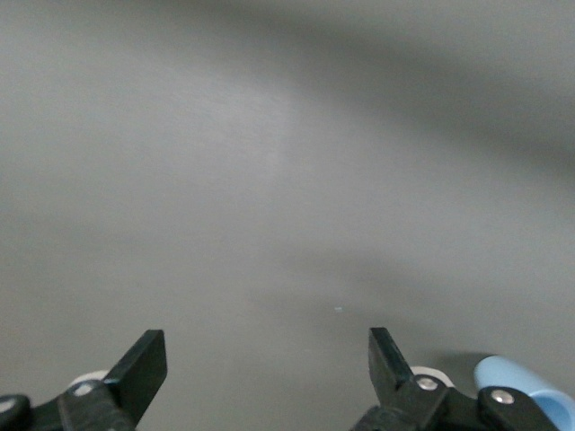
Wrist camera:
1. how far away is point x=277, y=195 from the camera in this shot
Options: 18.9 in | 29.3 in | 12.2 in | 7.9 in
18.9 in
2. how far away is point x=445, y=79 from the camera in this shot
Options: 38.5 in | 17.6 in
17.6 in
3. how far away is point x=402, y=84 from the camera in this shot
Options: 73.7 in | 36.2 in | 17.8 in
17.8 in
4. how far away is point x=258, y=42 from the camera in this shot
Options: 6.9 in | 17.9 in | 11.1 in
17.9 in
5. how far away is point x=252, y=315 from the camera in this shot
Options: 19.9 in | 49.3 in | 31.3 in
19.9 in
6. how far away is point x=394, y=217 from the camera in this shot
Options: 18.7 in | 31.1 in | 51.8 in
18.7 in
